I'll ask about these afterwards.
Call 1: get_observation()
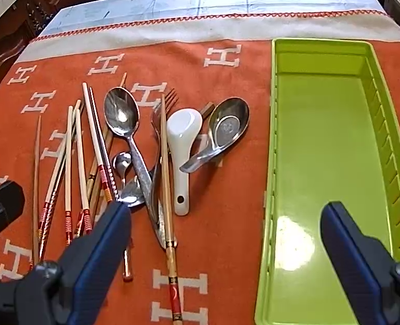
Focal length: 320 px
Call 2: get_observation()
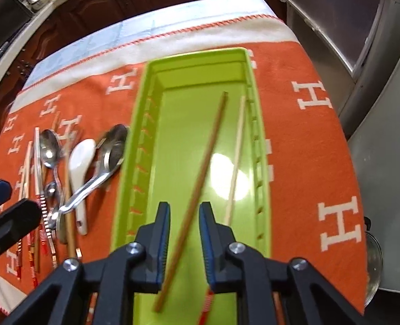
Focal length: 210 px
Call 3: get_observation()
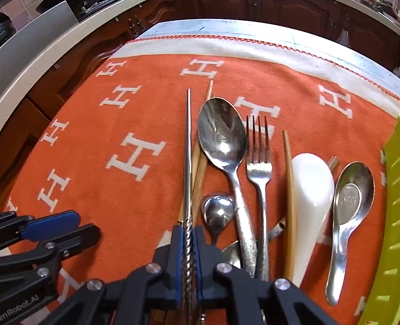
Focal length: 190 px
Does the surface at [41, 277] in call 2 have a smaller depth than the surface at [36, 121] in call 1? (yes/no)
yes
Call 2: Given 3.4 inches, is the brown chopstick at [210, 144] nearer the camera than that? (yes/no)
no
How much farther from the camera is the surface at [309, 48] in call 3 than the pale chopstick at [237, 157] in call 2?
2.1 inches
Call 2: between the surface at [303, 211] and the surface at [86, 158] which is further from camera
the surface at [86, 158]
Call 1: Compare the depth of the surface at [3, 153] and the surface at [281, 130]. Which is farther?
the surface at [3, 153]
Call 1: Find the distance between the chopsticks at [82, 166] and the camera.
12.7 inches
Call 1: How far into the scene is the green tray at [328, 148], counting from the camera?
11.5 inches
